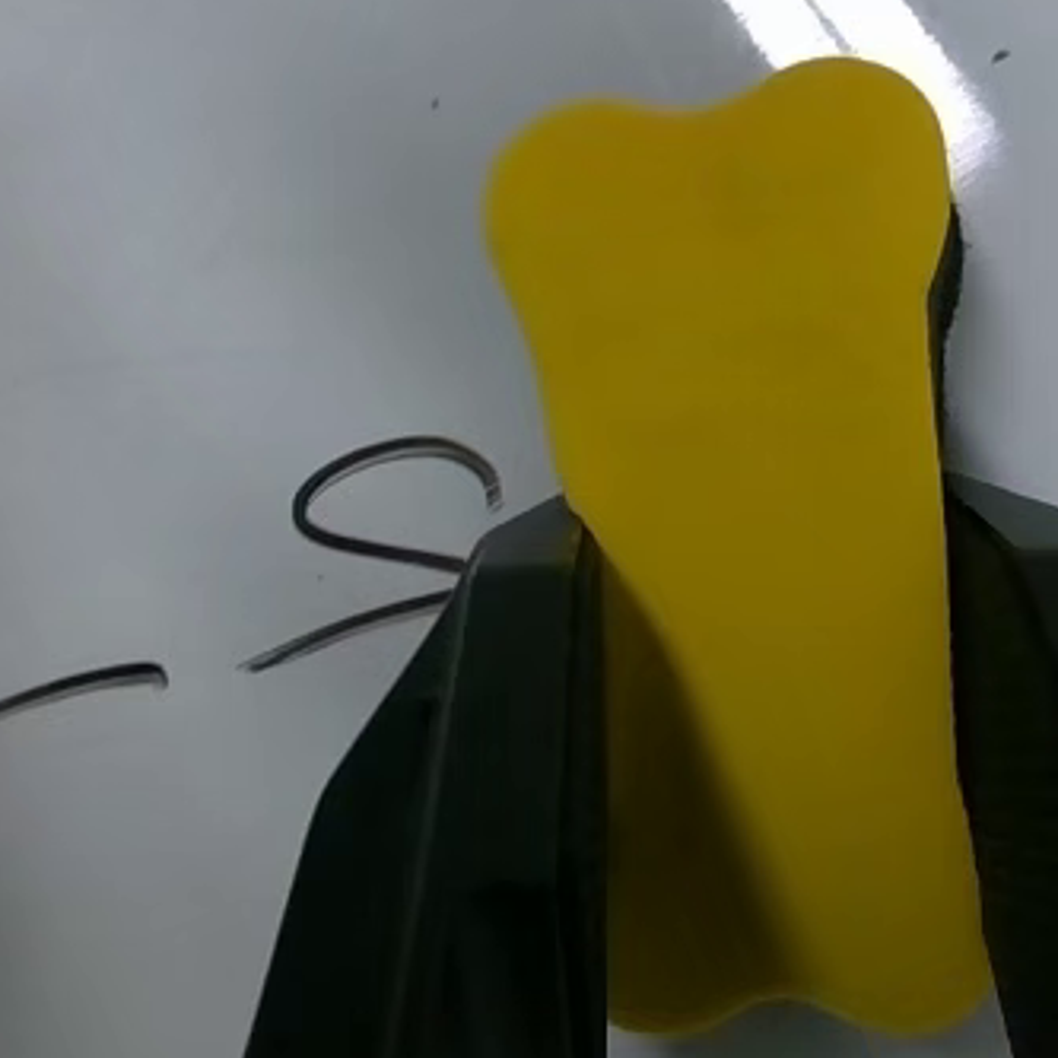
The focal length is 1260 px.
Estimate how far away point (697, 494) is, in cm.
8.9
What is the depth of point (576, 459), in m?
0.091
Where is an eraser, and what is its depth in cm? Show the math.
Position in the image: (738, 614)
Edge pixels: (706, 110), (805, 1001)
Span in the image = √((805 − 706)² + (1001 − 110)²) = 896 px
Actual span ≈ 6.4 cm
Depth = focal length × actual span / span in the image = 1260 × 6.4 / 896 = 9.0 cm
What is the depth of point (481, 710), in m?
0.069
